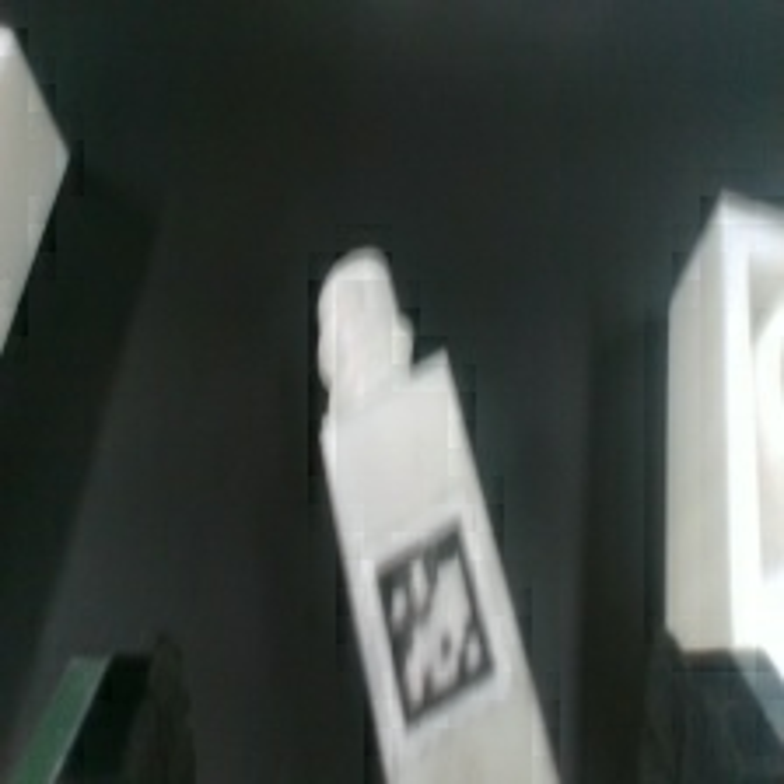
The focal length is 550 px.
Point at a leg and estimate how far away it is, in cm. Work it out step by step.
Position in the image: (404, 491)
Opposite edges: (338, 544), (485, 509)
Span in the image = √((485 − 338)² + (544 − 509)²) = 151 px
Real span ≈ 3.1 cm
Distance = focal length × real span / span in the image = 550 × 3.1 / 151 = 11.3 cm
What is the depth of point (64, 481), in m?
0.15
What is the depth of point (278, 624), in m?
0.14
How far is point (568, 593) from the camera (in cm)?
14.1
